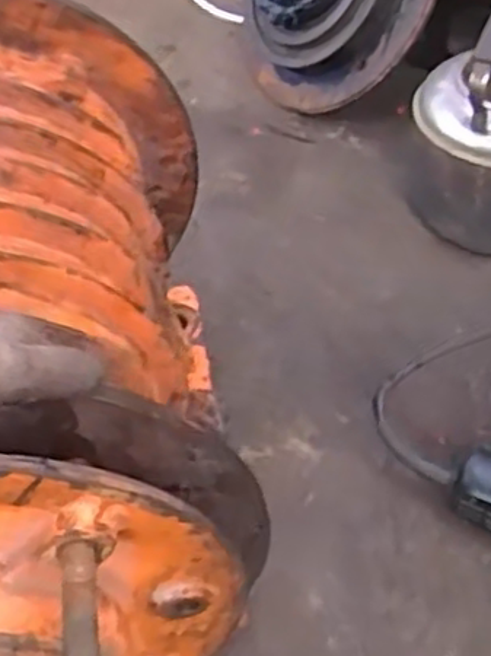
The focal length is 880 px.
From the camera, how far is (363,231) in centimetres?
96.1

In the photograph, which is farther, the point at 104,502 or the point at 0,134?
the point at 0,134

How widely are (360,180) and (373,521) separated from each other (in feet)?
1.40

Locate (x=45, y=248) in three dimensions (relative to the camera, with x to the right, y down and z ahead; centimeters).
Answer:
(-12.5, -5.0, 55.4)

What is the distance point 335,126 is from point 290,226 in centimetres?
20.8

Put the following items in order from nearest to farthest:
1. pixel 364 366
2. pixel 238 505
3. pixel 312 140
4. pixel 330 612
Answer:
1. pixel 238 505
2. pixel 330 612
3. pixel 364 366
4. pixel 312 140

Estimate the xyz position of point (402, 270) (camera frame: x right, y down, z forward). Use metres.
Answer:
(0.166, -0.061, 0.917)

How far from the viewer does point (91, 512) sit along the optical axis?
429mm

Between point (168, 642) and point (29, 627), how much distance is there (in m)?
0.14

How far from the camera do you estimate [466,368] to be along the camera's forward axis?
0.79m

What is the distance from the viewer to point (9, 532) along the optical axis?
0.43 metres

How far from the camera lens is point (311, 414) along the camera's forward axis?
81.8cm

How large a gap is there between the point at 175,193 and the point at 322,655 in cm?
41.1

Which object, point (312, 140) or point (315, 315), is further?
point (312, 140)

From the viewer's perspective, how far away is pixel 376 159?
40.29 inches

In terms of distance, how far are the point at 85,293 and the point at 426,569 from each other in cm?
37.3

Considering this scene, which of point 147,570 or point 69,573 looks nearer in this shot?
point 69,573

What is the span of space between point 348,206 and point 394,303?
0.16m

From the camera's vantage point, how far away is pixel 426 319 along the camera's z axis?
854 mm

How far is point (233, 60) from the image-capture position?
119.9cm

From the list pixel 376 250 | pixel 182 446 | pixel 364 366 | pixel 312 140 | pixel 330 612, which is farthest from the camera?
pixel 312 140

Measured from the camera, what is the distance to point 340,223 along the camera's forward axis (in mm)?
973

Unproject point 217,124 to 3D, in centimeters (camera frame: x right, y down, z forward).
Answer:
(-3.6, -26.6, 113.1)
